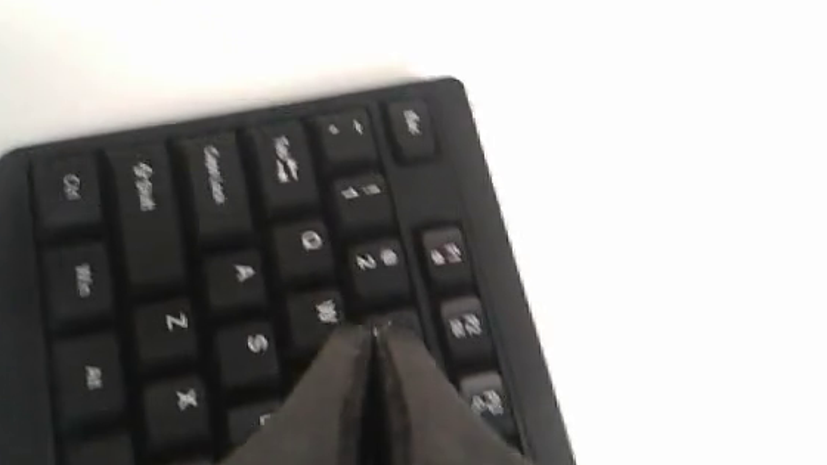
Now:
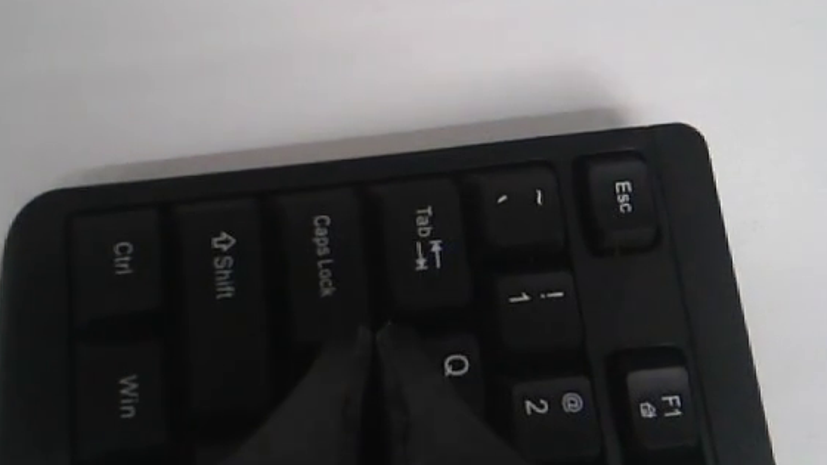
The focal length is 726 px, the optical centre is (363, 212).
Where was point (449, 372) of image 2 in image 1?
[309, 247]
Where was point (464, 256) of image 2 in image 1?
[311, 169]
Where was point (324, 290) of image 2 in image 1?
[217, 198]
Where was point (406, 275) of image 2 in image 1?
[274, 184]
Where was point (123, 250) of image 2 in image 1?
[71, 182]
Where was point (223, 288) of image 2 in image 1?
[146, 203]
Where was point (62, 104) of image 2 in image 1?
[12, 95]
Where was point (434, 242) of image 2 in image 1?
[289, 160]
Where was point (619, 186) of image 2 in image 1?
[410, 118]
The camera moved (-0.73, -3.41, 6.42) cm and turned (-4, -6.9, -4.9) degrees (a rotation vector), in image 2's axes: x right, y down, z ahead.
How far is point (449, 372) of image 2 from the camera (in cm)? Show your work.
Same point in image 1: (309, 247)
Lens distortion: small
With the camera's turn undone = (309, 247) rotated by (4, 6.9, 4.9) degrees = (396, 195)
Shift in y = 195 - 372 = -177 px
Pixels from centre = 195 - 212 = -17 px
Depth = (focal length × move down - pixels from centre × move ahead) / shift = (726 × (-3.41) - (-17) × 6.42) / (-177) = (-2475.66 - (-109.14)) / (-177) = -2366.52 / (-177) = 13.4 cm
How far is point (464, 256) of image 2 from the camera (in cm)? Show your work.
Same point in image 1: (311, 169)
Lens distortion: small
With the camera's turn undone = (311, 169) rotated by (4, 6.9, 4.9) degrees = (404, 117)
Shift in y = 117 - 256 = -139 px
Pixels from centre = 117 - 212 = -95 px
Depth = (focal length × move down - pixels from centre × move ahead) / shift = (726 × (-3.41) - (-95) × 6.42) / (-139) = (-2475.66 - (-609.9)) / (-139) = -1865.76 / (-139) = 13.4 cm
